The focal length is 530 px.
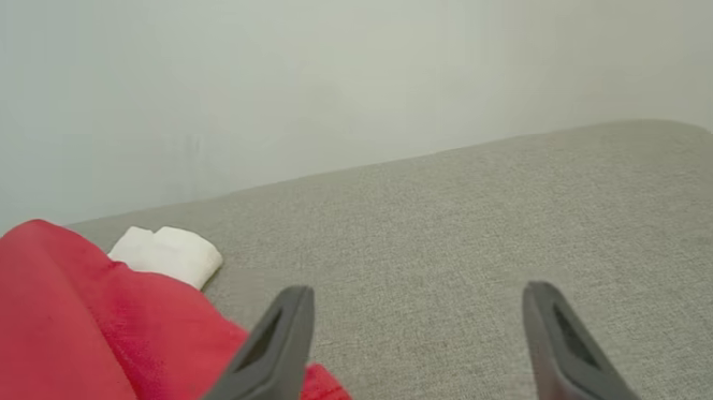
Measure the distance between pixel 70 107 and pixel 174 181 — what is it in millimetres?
128

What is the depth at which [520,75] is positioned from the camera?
25.52 inches

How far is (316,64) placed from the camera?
639 mm

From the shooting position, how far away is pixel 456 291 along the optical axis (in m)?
0.27

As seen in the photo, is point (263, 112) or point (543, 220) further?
point (263, 112)

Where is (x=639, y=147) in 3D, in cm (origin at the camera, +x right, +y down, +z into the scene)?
(23.3, -4.6, 41.7)

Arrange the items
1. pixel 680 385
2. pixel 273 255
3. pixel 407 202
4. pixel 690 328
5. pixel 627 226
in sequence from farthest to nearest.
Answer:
1. pixel 407 202
2. pixel 273 255
3. pixel 627 226
4. pixel 690 328
5. pixel 680 385

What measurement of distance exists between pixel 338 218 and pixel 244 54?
0.33 m

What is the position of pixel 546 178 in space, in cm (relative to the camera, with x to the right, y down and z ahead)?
(14.0, -1.7, 38.1)

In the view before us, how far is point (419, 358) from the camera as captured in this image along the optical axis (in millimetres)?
232

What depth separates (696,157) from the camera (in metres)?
0.39

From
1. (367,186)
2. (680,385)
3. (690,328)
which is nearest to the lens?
(680,385)

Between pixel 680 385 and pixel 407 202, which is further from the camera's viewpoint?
pixel 407 202

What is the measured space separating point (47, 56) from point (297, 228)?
1.366 ft

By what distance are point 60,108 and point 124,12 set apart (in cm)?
13.1

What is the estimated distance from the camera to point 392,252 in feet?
1.04

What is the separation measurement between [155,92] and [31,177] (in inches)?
7.19

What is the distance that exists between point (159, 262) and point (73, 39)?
399mm

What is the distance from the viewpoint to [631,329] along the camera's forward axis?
222 mm

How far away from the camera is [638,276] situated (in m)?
0.26

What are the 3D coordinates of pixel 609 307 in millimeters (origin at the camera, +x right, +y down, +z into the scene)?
(123, 51, 238)

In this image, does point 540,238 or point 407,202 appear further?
point 407,202

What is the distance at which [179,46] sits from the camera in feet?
2.06
